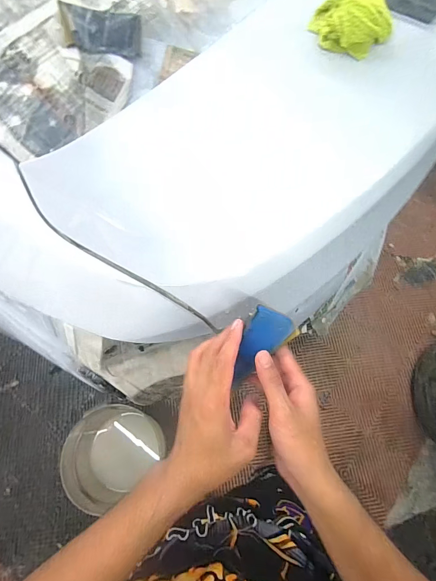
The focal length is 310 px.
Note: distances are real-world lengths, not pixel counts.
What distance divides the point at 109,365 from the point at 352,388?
1140mm

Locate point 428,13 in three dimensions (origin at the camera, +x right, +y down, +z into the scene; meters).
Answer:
(0.360, -0.475, 0.535)

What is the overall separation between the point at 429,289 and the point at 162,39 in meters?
1.539

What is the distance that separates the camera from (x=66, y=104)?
0.444 metres

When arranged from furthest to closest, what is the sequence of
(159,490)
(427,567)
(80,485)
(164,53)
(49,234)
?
(427,567)
(80,485)
(164,53)
(49,234)
(159,490)

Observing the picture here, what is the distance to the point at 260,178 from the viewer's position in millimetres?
454

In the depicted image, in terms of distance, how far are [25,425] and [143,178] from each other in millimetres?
1286

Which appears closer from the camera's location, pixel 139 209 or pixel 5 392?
pixel 139 209

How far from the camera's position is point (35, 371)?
4.356 ft

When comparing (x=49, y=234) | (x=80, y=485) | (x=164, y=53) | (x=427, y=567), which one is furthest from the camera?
(x=427, y=567)

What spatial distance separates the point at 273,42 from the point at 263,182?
10.52 inches

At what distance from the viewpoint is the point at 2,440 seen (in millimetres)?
1247

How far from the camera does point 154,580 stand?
1.060 feet

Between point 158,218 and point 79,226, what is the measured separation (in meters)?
0.101

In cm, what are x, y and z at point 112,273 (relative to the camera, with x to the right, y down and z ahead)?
(-13.6, -2.2, 40.2)

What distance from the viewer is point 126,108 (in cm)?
46.1

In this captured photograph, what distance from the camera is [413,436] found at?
1.228 meters

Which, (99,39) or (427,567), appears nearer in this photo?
(99,39)

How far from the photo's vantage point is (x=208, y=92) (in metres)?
0.495

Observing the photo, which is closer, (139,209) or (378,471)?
(139,209)

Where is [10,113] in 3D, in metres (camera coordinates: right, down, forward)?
(-0.283, -0.241, 0.426)

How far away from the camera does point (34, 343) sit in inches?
22.35

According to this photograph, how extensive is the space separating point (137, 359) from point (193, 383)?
283 mm
